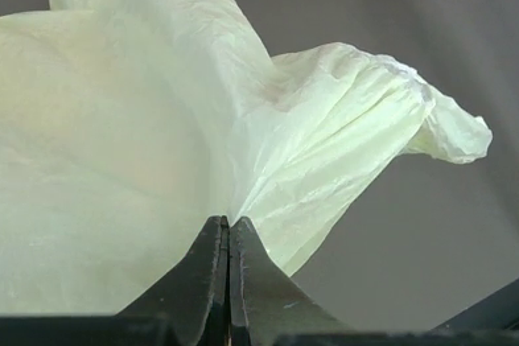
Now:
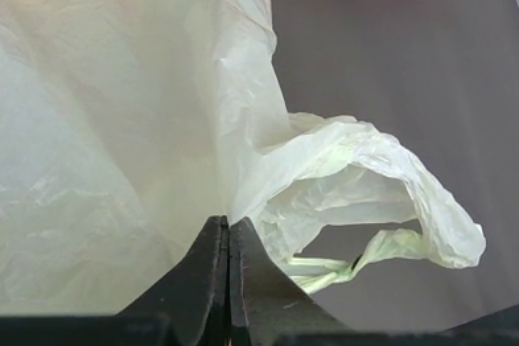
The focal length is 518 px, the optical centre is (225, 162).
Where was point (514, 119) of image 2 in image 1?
out of view
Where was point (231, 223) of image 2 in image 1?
on the gripper
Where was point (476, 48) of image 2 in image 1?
out of view
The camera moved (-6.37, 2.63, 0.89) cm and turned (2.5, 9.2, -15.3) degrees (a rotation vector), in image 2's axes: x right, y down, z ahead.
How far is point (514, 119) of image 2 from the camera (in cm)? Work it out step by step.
Match in image 1: out of view, so can't triangulate
Estimated depth: about 69.0 cm
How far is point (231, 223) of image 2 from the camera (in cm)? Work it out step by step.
Match in image 1: it moves with the camera, so can't triangulate
Estimated depth: about 14.2 cm
